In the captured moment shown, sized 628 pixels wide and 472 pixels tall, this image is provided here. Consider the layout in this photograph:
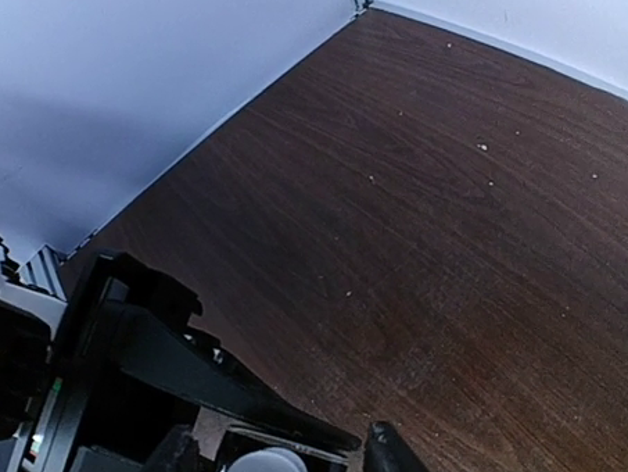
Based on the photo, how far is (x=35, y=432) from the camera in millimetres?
127

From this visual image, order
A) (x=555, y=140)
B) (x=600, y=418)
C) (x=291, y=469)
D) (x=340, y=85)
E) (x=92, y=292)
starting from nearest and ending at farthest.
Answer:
(x=291, y=469)
(x=92, y=292)
(x=600, y=418)
(x=555, y=140)
(x=340, y=85)

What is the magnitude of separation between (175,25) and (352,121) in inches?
11.85

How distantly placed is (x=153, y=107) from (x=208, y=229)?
23.4 cm

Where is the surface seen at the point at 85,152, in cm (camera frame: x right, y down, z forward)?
(-34.3, -12.3, 64.0)

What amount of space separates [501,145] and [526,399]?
11.58 inches

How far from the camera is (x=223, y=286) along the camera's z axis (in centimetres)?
54.1

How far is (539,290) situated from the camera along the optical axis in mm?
420

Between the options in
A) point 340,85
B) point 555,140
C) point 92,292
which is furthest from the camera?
point 340,85

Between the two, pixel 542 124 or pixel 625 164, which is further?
pixel 542 124

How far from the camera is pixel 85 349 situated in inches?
5.40

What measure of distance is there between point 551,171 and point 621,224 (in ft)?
0.337

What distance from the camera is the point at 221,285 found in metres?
0.543

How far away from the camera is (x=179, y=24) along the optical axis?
0.630 m

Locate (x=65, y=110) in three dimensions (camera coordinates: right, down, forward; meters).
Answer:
(-0.352, -0.175, 0.588)

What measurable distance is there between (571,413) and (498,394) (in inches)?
2.77

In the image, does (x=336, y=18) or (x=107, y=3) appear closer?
(x=107, y=3)

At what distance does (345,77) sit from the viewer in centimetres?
68.0

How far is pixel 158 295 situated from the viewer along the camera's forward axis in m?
0.166

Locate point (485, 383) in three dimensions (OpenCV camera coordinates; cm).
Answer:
(15.5, 13.4, 39.3)

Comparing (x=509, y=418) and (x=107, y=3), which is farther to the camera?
(x=107, y=3)

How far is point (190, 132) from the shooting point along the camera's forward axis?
0.745 m

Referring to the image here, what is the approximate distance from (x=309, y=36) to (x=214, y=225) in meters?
0.415
